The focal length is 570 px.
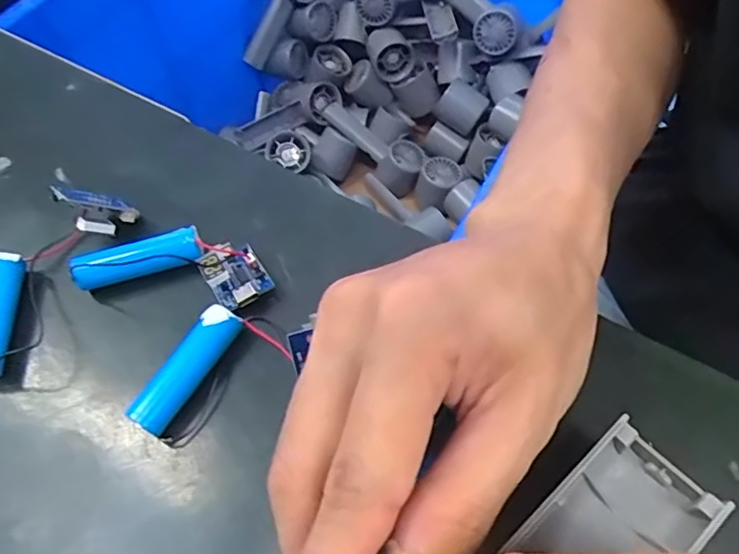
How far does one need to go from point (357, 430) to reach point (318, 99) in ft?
2.32

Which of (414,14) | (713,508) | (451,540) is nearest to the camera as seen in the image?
(451,540)

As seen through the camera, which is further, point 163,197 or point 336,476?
point 163,197

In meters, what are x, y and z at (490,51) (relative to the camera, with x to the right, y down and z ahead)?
(0.151, -0.280, 0.710)

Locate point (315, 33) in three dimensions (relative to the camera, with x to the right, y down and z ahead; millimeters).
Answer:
(-75, -336, 787)

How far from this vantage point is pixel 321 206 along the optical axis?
25.1 cm

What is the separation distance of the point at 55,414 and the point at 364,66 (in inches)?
26.96

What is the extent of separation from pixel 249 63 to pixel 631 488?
74.1cm

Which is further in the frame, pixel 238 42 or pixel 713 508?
pixel 238 42

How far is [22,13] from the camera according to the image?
0.52 m

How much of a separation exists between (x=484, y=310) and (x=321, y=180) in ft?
2.10

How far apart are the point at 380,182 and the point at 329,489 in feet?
2.18

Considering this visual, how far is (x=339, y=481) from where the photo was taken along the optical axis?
0.428ft

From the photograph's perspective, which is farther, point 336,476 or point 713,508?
point 713,508

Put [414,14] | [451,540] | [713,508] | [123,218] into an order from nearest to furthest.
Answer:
[451,540], [713,508], [123,218], [414,14]

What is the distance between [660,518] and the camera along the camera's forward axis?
0.520 ft

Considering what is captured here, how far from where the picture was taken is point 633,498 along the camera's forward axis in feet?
0.54

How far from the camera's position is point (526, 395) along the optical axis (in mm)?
147

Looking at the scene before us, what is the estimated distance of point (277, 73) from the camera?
80.9 cm

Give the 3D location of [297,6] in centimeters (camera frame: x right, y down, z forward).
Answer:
(-9.5, -35.8, 75.8)

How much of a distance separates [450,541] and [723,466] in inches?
4.48

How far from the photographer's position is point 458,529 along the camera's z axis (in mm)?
131

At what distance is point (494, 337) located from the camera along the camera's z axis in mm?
142
